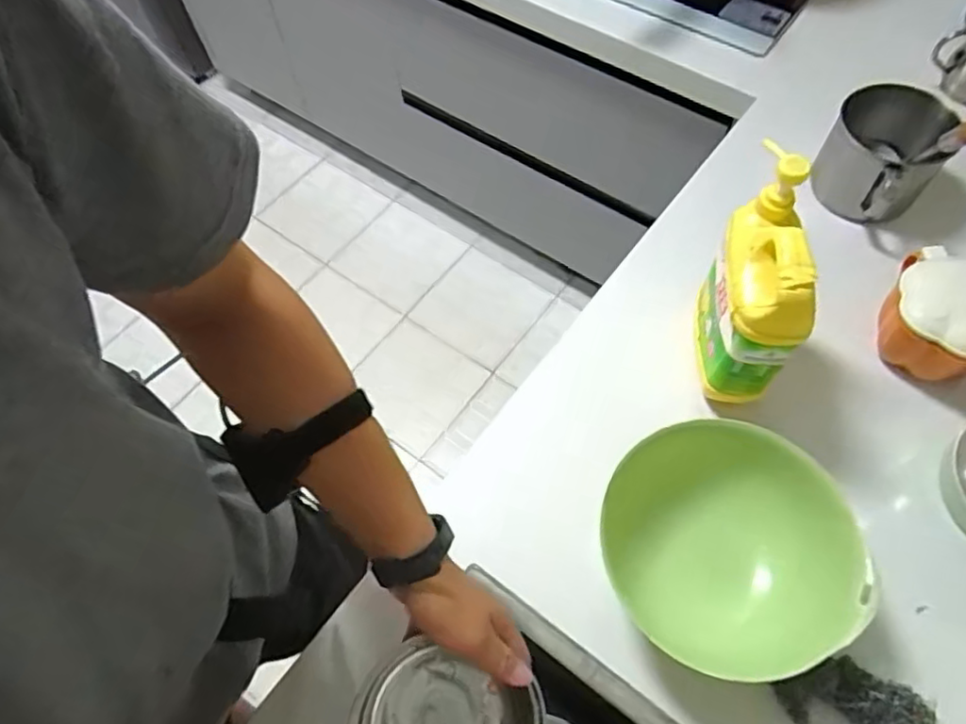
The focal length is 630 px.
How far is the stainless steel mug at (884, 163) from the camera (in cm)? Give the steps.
Edges: (917, 87), (849, 222)
Real span ≈ 19.3 cm
Span in the image = √((917 − 849)² + (222 − 87)²) = 151 px
Depth = focal length × real span / span in the image = 630 × 19.3 / 151 = 80.5 cm
